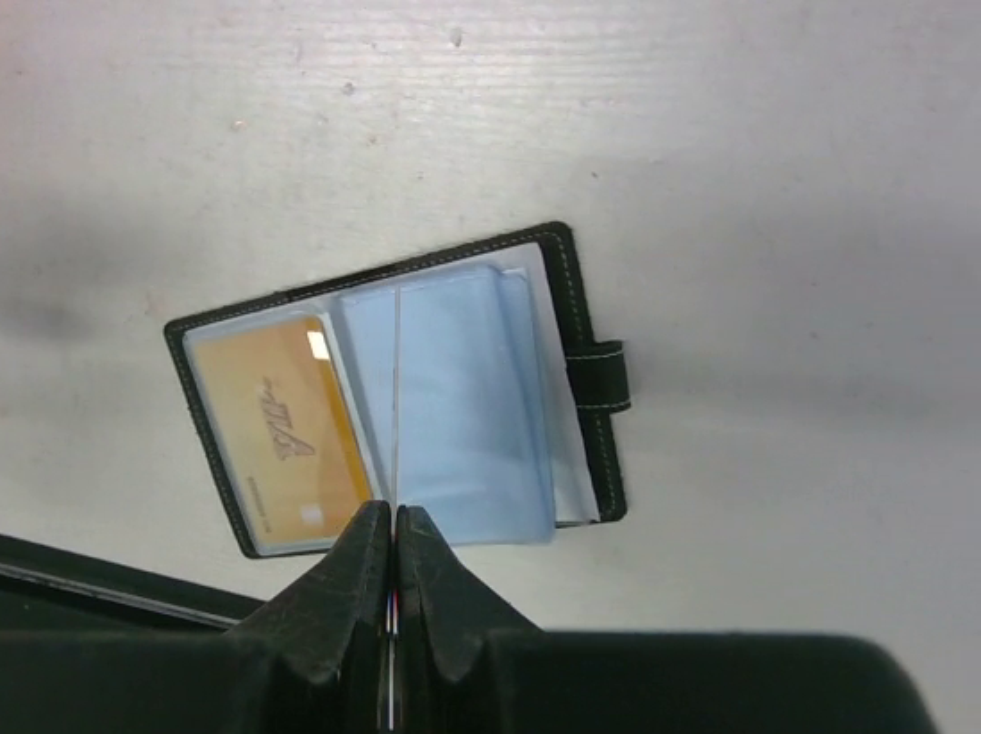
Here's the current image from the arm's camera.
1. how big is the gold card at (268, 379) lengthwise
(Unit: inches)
My estimate is 3.4 inches.
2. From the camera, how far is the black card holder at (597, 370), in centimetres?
That's 22.1 centimetres.
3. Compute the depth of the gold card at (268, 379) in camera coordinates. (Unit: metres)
The camera is 0.260 metres from the gold card at (268, 379).
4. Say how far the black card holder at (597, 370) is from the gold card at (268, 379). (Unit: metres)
Roughly 0.117 metres.
